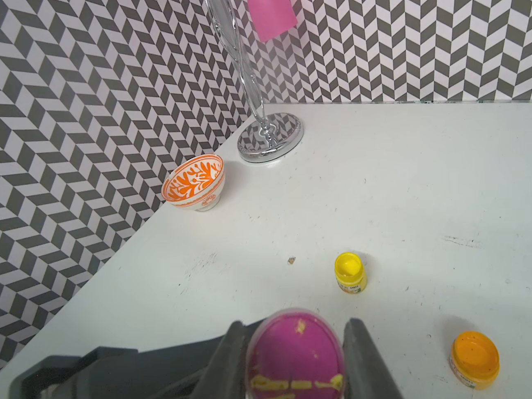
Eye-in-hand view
If a vertical line through the gripper splits the frame and I delete the piece lacking the yellow paint jar, is it the right or left piece that gets deleted?
left

If this photo were printed as a transparency, would the yellow paint jar appear on the left or right when viewed face-down?
left

In a camera coordinate system whose z axis points into the scene, would the magenta lid sit at a lower z than the yellow paint jar?
yes

